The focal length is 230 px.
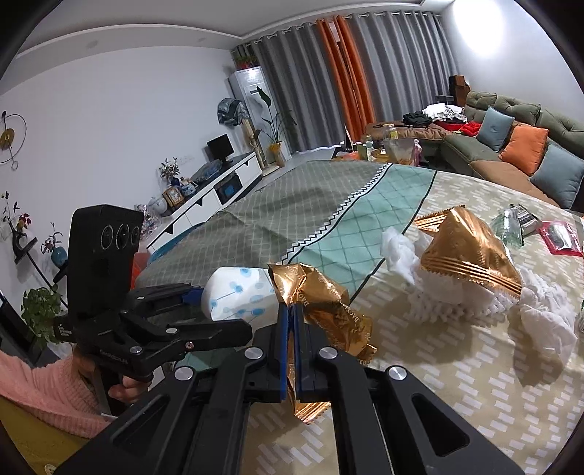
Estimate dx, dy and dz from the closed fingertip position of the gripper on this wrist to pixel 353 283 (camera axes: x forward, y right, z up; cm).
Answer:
(5.9, 5.6, 0.9)

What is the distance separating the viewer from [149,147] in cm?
170.0

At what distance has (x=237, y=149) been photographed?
295.2 centimetres

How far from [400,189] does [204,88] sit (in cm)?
316.2

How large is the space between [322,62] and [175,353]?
3765 millimetres

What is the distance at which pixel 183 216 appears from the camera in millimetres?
1771

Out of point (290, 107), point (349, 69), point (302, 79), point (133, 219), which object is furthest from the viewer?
point (290, 107)

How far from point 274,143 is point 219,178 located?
1372mm

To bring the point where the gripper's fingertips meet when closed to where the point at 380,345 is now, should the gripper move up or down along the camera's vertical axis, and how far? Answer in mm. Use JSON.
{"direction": "down", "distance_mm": 30}

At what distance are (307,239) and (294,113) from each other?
3.625m

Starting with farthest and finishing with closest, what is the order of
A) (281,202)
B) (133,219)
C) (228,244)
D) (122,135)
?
(122,135), (281,202), (228,244), (133,219)

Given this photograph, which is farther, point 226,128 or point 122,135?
point 226,128

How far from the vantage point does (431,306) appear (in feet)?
0.441

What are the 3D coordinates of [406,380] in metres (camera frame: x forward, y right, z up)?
(0.062, 0.042, -0.045)

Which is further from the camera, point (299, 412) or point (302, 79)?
point (302, 79)

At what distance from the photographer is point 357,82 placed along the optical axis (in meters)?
2.511

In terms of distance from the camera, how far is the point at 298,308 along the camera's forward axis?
116mm

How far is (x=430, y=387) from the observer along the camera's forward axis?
0.333ft

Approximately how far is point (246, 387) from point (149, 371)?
6.2cm

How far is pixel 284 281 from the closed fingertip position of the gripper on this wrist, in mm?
19

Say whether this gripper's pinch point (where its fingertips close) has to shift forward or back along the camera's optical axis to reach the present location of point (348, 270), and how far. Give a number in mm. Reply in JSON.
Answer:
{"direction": "forward", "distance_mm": 72}

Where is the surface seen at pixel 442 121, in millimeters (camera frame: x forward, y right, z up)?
(1763, 1735, 1473)

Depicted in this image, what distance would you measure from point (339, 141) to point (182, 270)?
357.6 centimetres

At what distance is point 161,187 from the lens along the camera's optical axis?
1886mm

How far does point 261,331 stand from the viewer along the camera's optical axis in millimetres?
97

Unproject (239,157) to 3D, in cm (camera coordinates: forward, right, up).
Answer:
(277.8, -66.2, 126.5)

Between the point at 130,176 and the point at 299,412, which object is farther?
the point at 130,176
